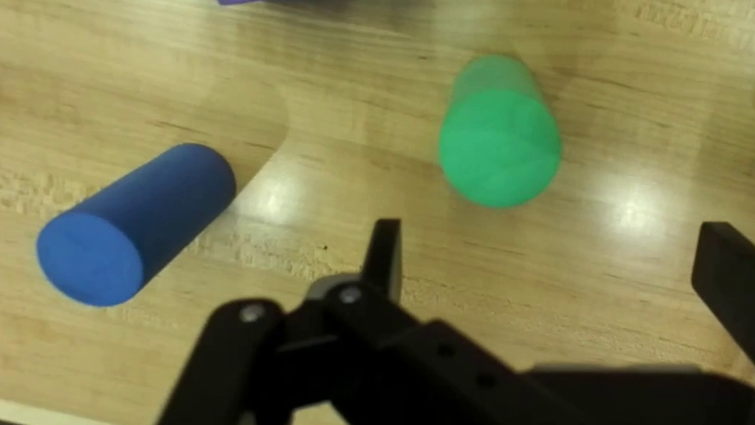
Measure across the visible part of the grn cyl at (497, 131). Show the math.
Actual size ≈ 3.6 cm
Opposite edges: (440, 131), (559, 131)
Size in the image = 559 - 440 = 119 px
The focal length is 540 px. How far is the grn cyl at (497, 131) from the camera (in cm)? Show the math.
Depth = focal length * actual size / size in the image = 540 * 3.6 / 119 = 16.3 cm
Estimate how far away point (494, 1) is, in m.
0.22
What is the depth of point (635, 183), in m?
0.25
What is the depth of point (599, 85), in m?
0.23
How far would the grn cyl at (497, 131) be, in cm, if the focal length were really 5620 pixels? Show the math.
Depth = focal length * actual size / size in the image = 5620 * 3.6 / 119 = 170.0 cm
